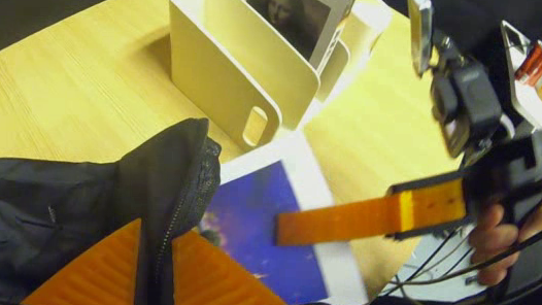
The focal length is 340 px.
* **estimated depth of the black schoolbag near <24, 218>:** 284 millimeters
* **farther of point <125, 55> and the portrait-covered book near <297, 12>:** point <125, 55>
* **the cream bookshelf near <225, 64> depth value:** 379 millimeters
